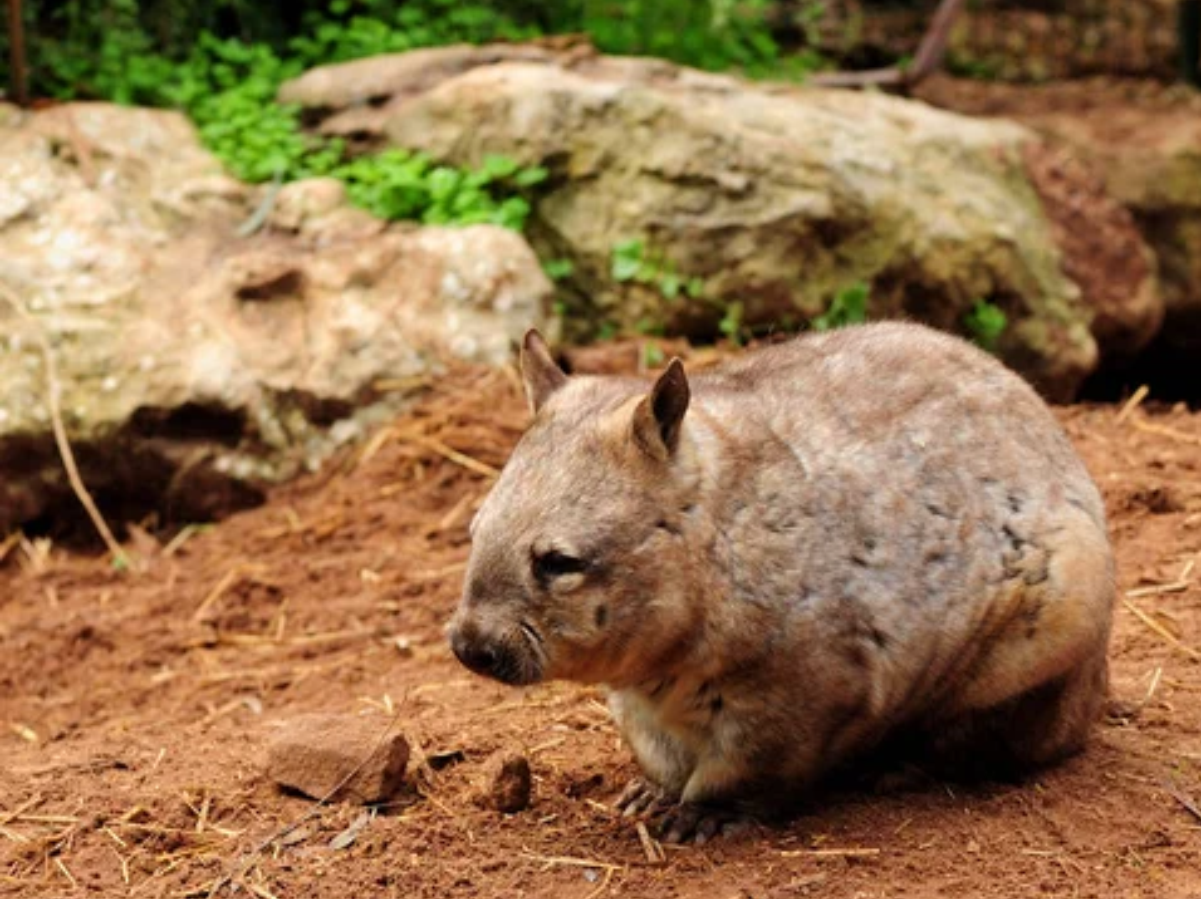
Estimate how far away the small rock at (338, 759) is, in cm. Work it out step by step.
Endpoints: (264, 759), (412, 759)
Real size ≈ 33.3 cm
Size in pixels = 412 − 264 = 148 px
Focal length ≈ 1980 px
Depth = focal length × real size ÷ size in pixels = 1980 × 33.3 ÷ 148 = 445.5 cm
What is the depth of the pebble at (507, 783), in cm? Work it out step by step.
Endpoints: (506, 753), (505, 813)
Real size ≈ 13.5 cm
Size in pixels = √((506 − 505)² + (813 − 753)²) = 60 px
Depth = focal length × real size ÷ size in pixels = 1980 × 13.5 ÷ 60 = 445.5 cm
